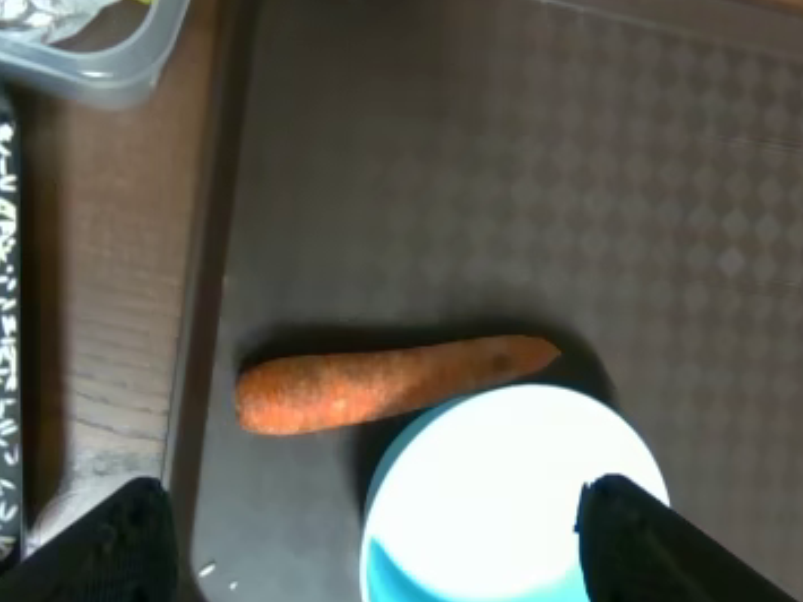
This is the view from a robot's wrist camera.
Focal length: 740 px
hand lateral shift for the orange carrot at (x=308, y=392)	Left: 2.2 centimeters.
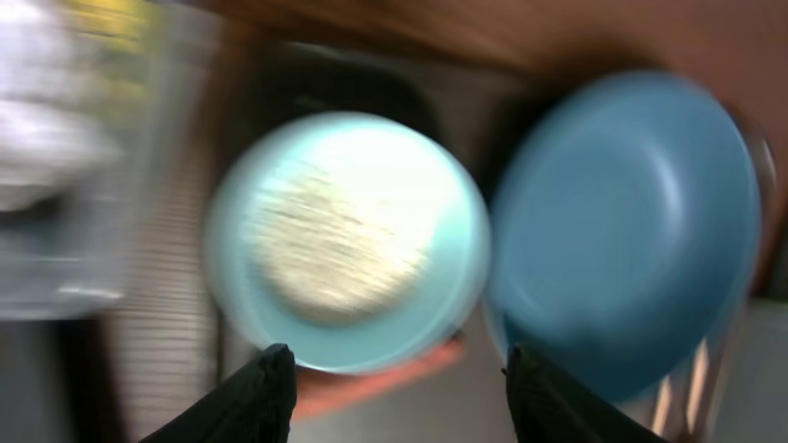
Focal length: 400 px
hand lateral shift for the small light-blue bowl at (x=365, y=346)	Left: 1.6 centimeters.
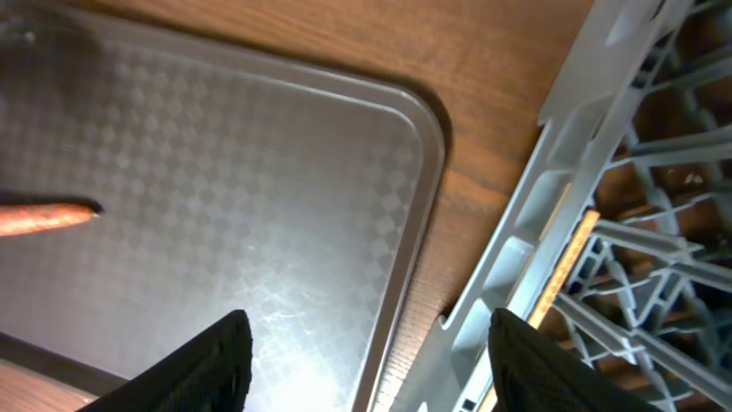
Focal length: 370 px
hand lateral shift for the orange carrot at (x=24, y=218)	Left: 27.4 centimeters.
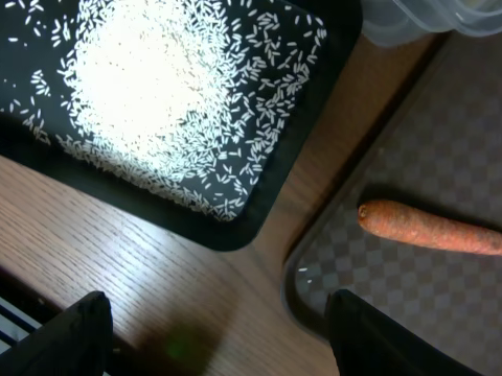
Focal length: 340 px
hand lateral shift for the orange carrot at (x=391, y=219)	Right: 12.4 centimeters.
